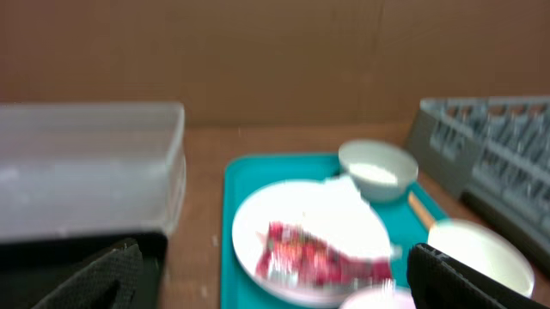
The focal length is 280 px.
Query: Between the surface at (x=19, y=268) and the surface at (x=448, y=39), what's closest to the camera?
Result: the surface at (x=19, y=268)
Query: Now find how far the surface at (x=451, y=62) is from the surface at (x=379, y=234). In meters, please.
Result: 0.508 m
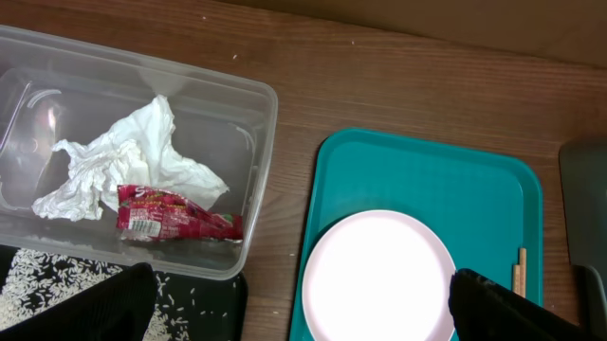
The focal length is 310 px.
Query: Between the surface at (x=162, y=215) and the surface at (x=450, y=80), what's closest to the camera?
Result: the surface at (x=162, y=215)
Query: Now find how far the surface at (x=450, y=80) is from the surface at (x=89, y=299). In meters, please.
Result: 0.477 m
